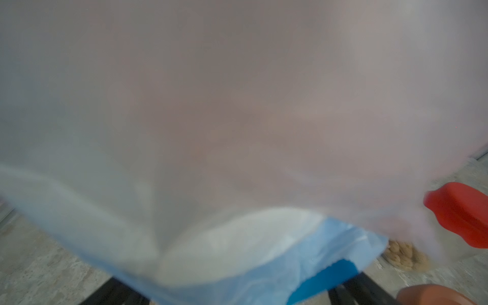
To line the hand up with the brown lid at pixel (421, 294), how far left or right, and how far up or down?
Right by 143 mm, down by 65 mm.
